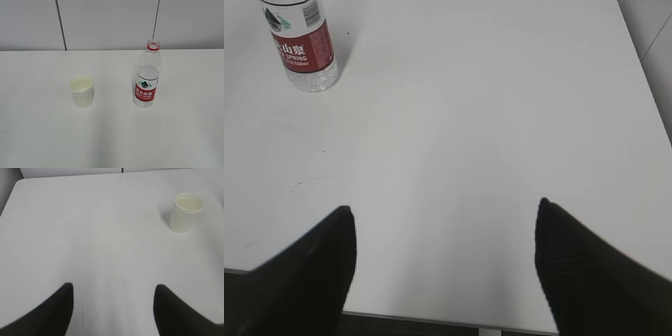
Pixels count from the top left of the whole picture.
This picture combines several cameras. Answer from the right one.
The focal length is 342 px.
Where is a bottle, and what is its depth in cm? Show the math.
Pixel: (300, 43)
Endpoints: (277, 49), (329, 36)
Span in pixels = √((329 − 277)² + (49 − 36)²) = 54 px
Physical span ≈ 6.1 cm
Depth = focal length × physical span / span in pixels = 342 × 6.1 / 54 = 38.6 cm
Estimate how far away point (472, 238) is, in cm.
34.8
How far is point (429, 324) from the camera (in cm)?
30.6
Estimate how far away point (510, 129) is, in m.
0.438
